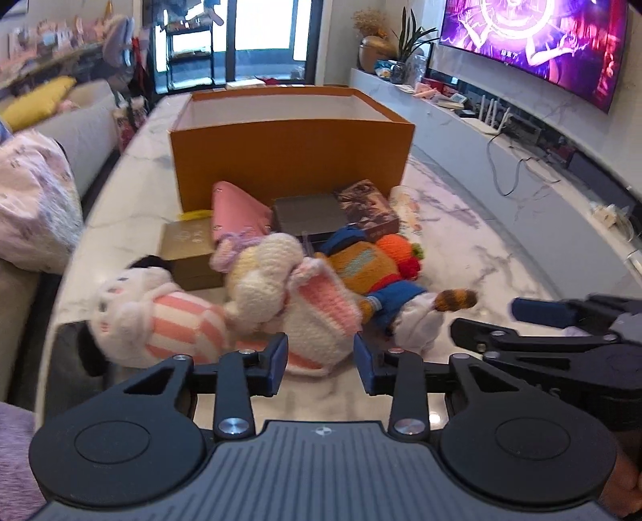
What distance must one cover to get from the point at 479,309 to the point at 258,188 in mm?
284

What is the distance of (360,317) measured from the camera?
0.207 meters

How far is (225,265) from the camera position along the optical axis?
0.217 meters

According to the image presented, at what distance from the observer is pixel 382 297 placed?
0.219m

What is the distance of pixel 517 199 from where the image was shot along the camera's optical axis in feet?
3.415

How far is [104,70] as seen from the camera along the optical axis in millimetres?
1178

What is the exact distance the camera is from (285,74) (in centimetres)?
254.9

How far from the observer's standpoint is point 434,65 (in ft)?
5.373

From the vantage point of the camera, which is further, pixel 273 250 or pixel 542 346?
pixel 273 250

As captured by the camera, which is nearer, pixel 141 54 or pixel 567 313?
pixel 567 313

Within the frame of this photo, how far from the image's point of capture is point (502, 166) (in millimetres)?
1078

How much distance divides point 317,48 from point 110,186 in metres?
2.771

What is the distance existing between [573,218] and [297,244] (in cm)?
109.6

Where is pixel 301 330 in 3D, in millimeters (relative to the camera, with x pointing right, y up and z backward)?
(-16, -43, -204)

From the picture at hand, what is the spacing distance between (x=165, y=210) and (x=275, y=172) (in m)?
0.161

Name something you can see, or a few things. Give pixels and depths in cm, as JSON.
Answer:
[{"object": "open orange box", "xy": [293, 156], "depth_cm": 32.1}, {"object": "striped white plush", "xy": [161, 325], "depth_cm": 17.1}, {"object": "gold box", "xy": [187, 249], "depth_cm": 24.2}, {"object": "pink pouch", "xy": [237, 213], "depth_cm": 26.6}, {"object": "orange-and-blue plush", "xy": [373, 277], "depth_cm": 23.2}, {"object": "grey box", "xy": [309, 215], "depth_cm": 30.7}]

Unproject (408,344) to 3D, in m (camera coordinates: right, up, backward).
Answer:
(0.062, -0.056, -0.211)

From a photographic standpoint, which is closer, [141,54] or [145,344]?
[145,344]
